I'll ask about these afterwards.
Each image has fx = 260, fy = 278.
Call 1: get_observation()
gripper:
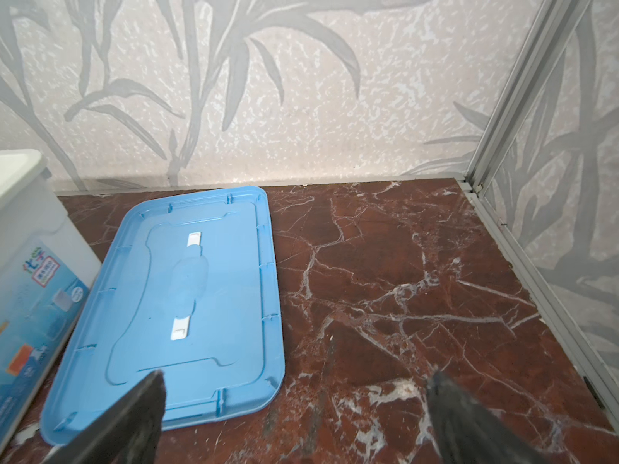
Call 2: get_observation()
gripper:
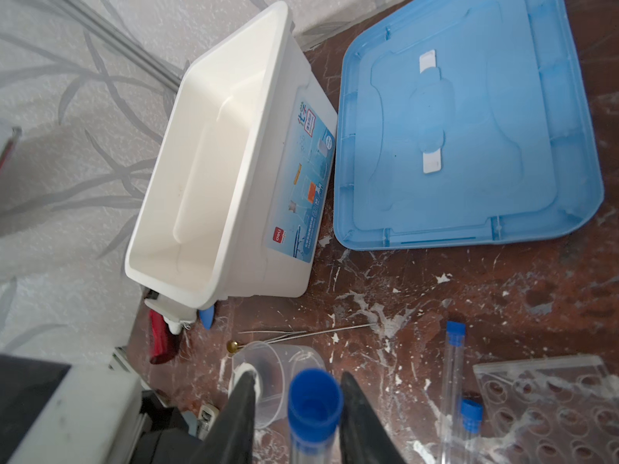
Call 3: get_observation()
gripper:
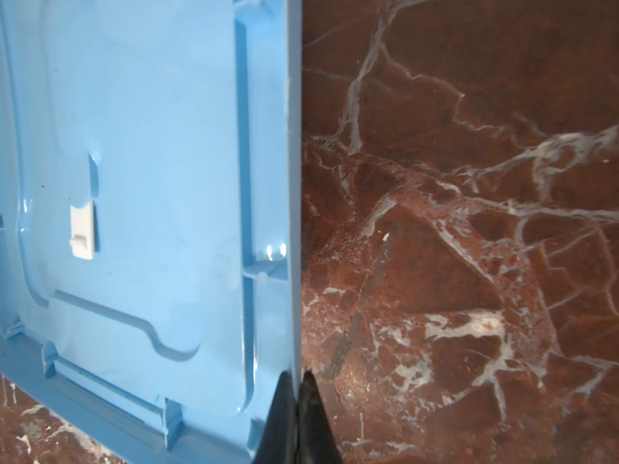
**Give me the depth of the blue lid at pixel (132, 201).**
11.8cm.

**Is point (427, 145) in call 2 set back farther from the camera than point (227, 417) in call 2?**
Yes.

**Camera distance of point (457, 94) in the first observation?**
44.5cm.

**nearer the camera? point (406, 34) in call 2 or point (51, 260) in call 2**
Point (406, 34) in call 2.

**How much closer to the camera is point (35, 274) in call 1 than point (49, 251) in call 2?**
31.8cm.

